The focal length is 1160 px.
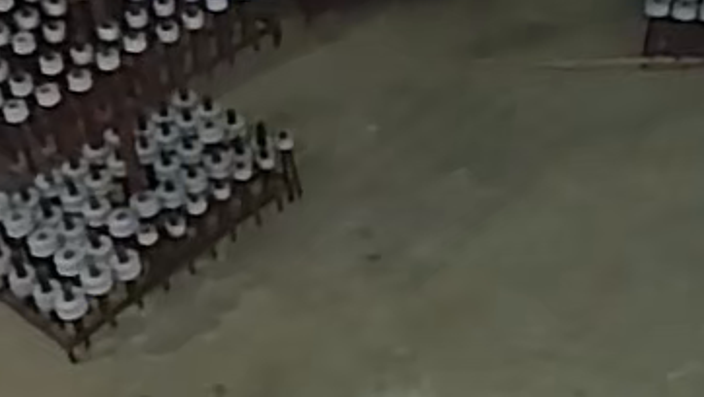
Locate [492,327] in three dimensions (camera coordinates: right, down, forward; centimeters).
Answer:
(20.4, 18.7, 170.1)

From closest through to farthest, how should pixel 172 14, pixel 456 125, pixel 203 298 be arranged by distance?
pixel 172 14 < pixel 203 298 < pixel 456 125

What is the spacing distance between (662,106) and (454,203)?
15.74 inches

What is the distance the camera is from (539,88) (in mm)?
2077

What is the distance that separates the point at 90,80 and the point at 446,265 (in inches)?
24.88

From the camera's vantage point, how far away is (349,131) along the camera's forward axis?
202.5 centimetres

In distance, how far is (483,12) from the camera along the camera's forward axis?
7.423 ft

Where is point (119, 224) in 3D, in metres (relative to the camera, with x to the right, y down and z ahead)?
(-0.351, 0.040, 1.747)

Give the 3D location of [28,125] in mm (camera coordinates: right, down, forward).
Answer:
(-415, -93, 1472)

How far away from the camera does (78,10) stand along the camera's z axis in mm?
1627

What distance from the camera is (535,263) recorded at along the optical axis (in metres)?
1.797

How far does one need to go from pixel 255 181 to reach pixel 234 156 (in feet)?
0.315

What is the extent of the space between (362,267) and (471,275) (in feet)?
0.553

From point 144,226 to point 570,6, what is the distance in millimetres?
976

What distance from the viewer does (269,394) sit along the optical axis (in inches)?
63.75

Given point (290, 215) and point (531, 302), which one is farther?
point (290, 215)

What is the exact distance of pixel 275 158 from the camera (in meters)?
1.847

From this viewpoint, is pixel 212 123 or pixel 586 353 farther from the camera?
pixel 212 123

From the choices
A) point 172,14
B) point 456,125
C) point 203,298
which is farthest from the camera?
point 456,125

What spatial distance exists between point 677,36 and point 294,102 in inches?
27.04

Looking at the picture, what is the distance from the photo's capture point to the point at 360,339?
66.40 inches

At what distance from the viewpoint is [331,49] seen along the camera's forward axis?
2201mm
